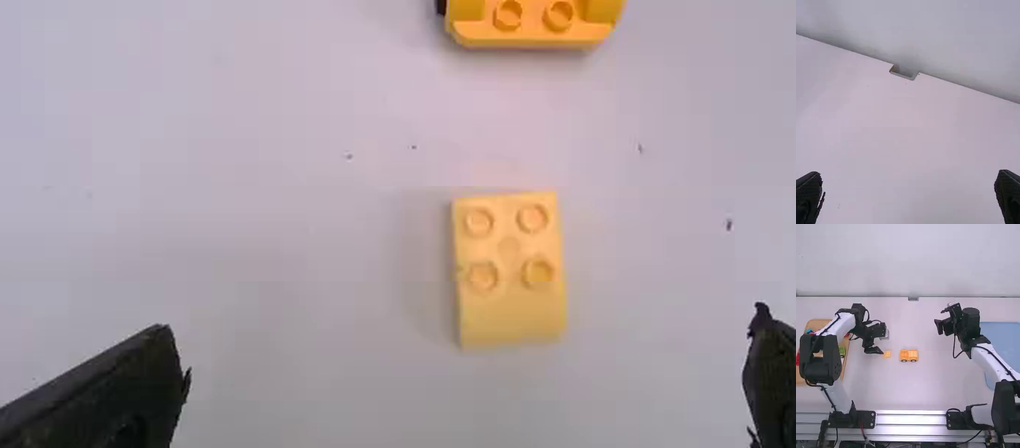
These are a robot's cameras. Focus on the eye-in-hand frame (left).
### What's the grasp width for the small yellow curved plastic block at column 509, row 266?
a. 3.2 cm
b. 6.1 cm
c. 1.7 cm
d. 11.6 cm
a. 3.2 cm

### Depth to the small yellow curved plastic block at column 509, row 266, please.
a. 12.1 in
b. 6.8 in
b. 6.8 in

